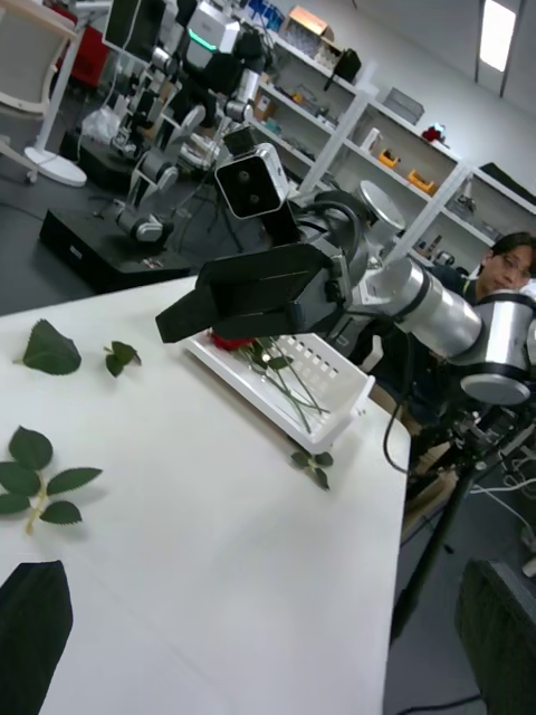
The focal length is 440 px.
**Question:** Estimate the distance between the camera and pixel (327, 464). Tell me briefly.
**Answer:** 832 mm from the camera.

**Question:** Need depth of pixel (261, 521) from the camera. Tell me briefly.
**Answer:** Depth: 631 mm.

**Question:** Would you say pixel (269, 402) is behind pixel (517, 506), depth-wise, from the camera's view?
**Answer:** no

**Question:** I'd like the distance from the camera to pixel (233, 263). Tell me briefly.
**Answer:** Pixel (233, 263) sits about 324 mm away.

**Question:** Depth of pixel (504, 430) from the viewer? Tell me briefly.
**Answer:** It's about 1166 mm away.

**Question:** Say how far pixel (327, 464) is from pixel (261, 521). Tell me briefly.
**Answer:** approx 238 mm

**Question:** depth from camera for pixel (19, 306)
Tell me briefly.
**Answer:** That's 1914 mm.

**Question:** What distance is there between pixel (504, 430) and pixel (19, 306)? Tell me briefly.
**Answer:** It comes to 1923 mm.

